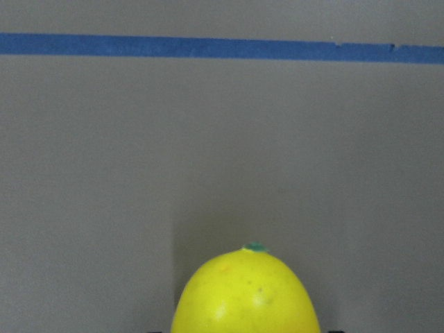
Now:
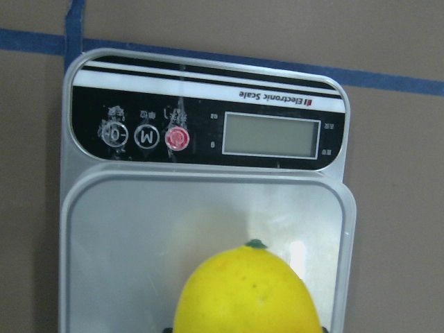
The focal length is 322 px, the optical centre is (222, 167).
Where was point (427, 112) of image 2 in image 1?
out of view
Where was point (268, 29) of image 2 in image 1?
out of view
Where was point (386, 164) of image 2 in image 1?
out of view
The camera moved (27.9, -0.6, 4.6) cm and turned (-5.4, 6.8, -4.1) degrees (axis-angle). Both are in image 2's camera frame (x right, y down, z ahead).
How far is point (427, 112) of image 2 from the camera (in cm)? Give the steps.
In image 1: out of view, so can't triangulate
Depth by eye ≈ 22.0 cm
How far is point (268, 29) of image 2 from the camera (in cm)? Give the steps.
In image 1: out of view, so can't triangulate
Depth by eye ≈ 18.6 cm
